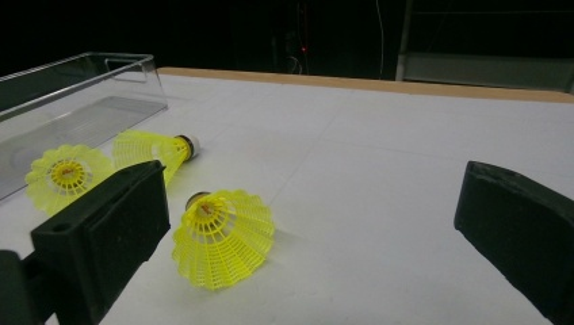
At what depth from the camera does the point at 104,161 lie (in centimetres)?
26.4

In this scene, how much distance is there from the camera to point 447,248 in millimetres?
195

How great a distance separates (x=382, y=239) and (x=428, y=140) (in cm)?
14.9

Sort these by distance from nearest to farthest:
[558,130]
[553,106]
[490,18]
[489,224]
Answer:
[489,224] → [558,130] → [553,106] → [490,18]

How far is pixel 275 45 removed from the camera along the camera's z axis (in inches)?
64.27

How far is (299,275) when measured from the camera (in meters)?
0.188

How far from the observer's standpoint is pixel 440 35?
1.401 metres

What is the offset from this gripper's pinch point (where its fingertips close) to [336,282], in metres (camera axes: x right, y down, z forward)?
(0.022, 0.068, 0.070)

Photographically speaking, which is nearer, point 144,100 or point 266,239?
point 266,239

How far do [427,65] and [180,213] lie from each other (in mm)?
1574

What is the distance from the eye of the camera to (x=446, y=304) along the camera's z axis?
0.165 m

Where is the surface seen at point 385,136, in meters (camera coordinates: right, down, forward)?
(0.107, -0.028, 0.319)

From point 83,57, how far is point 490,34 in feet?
5.099

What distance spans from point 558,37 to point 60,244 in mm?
1733

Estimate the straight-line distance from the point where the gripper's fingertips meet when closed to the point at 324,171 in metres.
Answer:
0.167

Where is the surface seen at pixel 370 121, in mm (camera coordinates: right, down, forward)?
(99, -49, 349)

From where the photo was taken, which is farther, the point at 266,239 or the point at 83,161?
the point at 83,161

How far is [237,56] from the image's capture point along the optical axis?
1688 millimetres

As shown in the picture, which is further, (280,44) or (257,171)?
(280,44)

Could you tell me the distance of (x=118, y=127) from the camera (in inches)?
15.16

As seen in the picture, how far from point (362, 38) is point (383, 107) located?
1.336 meters

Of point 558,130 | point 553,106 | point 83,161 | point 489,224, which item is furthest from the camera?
point 553,106

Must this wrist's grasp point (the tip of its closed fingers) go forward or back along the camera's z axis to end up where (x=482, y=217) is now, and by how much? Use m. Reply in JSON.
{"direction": "back", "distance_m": 0.034}

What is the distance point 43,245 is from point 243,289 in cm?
14.7

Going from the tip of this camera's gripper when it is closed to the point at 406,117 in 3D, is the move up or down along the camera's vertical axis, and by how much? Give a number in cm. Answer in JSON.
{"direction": "up", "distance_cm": 6.0}

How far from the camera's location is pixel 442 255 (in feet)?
0.628

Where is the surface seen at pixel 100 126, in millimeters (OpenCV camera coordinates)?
(-230, -44, 363)
